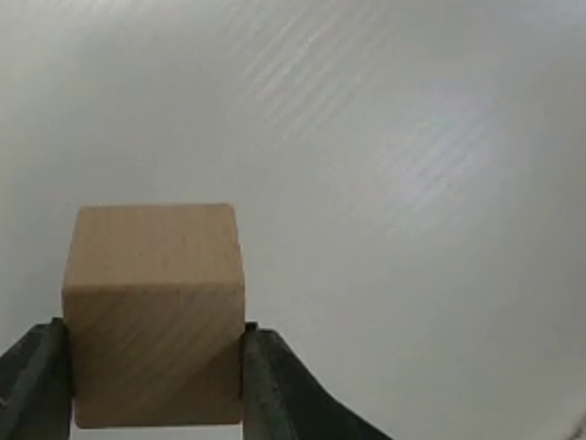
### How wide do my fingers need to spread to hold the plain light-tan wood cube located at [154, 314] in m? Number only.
0.030

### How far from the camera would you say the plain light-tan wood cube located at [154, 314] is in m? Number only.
0.144

